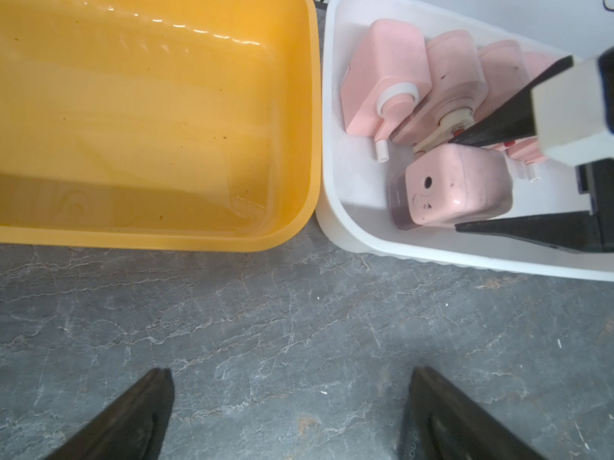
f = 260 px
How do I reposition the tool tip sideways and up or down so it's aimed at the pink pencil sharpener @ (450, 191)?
Right: 12.4 cm, up: 2.5 cm.
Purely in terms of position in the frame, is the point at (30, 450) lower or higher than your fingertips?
Lower.
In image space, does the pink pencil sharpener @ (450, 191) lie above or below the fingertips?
Above.
